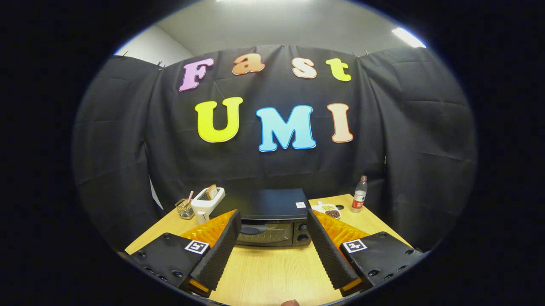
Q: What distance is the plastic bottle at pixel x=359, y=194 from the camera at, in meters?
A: 0.540 meters
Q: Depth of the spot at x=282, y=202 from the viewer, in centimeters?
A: 45.7 centimeters
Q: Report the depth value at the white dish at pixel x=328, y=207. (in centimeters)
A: 60.9 centimeters
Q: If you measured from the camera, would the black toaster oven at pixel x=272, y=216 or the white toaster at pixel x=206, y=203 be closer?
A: The black toaster oven
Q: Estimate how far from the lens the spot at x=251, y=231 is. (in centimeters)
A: 31.7 centimeters
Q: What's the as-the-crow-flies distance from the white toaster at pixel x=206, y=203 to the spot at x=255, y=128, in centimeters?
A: 54.2 centimeters
